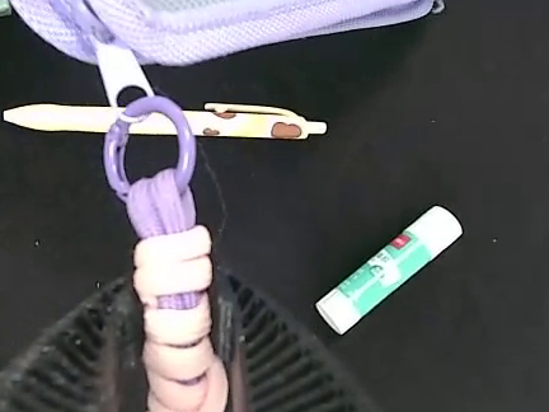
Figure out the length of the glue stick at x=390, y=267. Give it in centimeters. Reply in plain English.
About 9.0 centimetres.
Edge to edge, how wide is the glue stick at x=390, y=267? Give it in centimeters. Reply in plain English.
Approximately 2.1 centimetres.
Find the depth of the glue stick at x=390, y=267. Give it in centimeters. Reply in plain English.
Looks like 30.0 centimetres.
